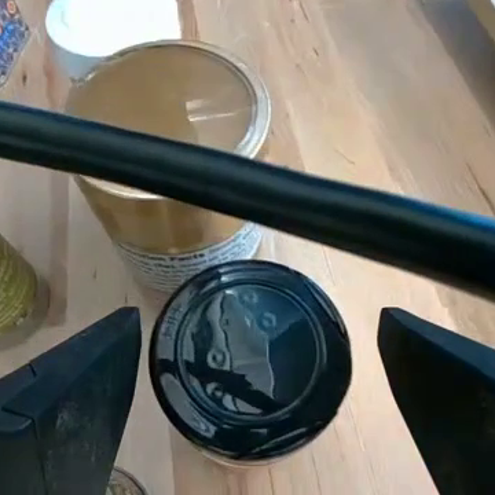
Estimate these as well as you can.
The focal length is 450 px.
(1) Is the tan jar at (143, 102) down or up from the black-lidded jar at (250, 354), going by the image?
Solution: up
(2) Please indicate whether the robot's gripper is to the left or right of the tan jar at (143, 102) in the image.
Solution: right
(3) In image coordinates, is the tan jar at (143, 102) located right or left of the black-lidded jar at (250, 354)?
Solution: left
